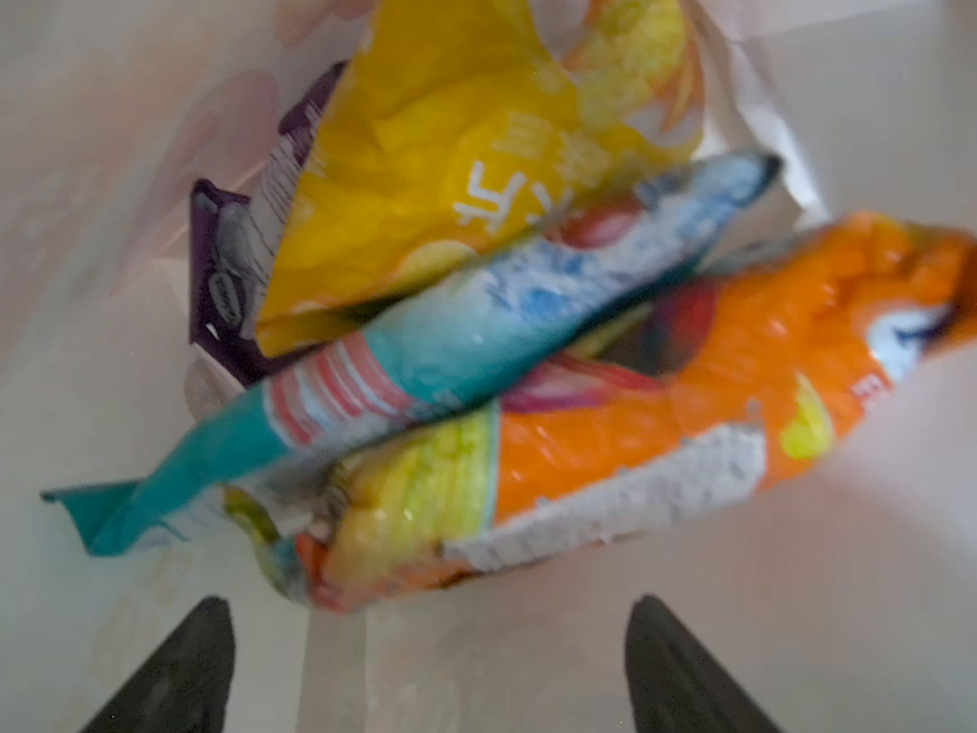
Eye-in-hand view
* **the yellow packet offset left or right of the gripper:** Right: 0.9 in.
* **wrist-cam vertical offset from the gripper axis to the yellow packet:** Up: 2.9 in.
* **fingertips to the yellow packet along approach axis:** 2.7 in.
